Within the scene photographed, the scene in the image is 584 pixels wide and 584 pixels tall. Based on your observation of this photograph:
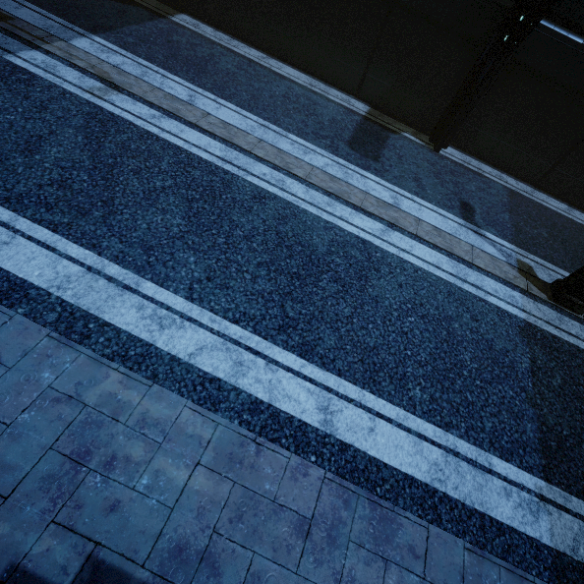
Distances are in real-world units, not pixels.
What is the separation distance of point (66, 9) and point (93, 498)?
1065 centimetres

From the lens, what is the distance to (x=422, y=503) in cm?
343

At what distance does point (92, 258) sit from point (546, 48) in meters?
10.3

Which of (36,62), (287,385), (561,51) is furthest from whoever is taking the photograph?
(561,51)

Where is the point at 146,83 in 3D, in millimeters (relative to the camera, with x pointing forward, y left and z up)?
(6812, 3086, 4450)

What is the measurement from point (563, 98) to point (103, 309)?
36.4 feet

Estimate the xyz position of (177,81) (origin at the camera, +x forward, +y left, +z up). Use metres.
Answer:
(7.25, 2.60, 4.79)

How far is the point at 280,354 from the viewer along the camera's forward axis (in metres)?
4.02

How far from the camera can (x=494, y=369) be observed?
15.8 ft

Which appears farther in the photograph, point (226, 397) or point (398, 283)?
point (398, 283)

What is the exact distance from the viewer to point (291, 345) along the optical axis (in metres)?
4.13

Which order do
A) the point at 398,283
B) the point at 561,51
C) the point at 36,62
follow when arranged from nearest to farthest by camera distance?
the point at 398,283 < the point at 36,62 < the point at 561,51

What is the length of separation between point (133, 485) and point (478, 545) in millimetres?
3627

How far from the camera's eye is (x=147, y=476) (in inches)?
116

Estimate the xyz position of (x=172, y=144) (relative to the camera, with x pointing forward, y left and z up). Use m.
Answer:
(5.89, 2.21, 2.73)

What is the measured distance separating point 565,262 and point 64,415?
32.1 feet

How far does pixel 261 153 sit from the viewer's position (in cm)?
644

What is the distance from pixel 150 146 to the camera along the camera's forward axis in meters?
5.69

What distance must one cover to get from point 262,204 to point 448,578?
5501 millimetres

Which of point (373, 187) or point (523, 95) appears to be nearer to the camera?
point (373, 187)

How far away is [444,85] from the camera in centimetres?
851

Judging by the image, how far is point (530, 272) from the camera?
6.70 m

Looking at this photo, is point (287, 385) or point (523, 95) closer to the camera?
point (287, 385)
